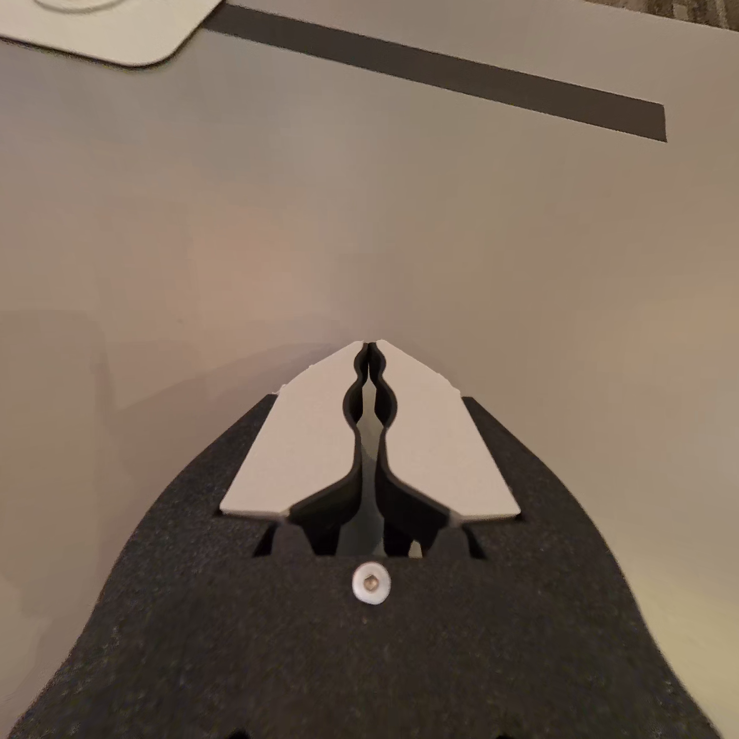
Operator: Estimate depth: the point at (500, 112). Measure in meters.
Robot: That's 0.248 m.
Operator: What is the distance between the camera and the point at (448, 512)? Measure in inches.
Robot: The point at (448, 512) sits about 2.5 in away.
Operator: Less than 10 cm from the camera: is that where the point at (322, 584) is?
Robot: Yes.
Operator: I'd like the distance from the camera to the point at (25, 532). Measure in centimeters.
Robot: 13.7 cm from the camera.
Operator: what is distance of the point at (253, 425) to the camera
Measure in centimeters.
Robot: Maybe 8.3 cm.
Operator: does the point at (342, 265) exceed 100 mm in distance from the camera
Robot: Yes.
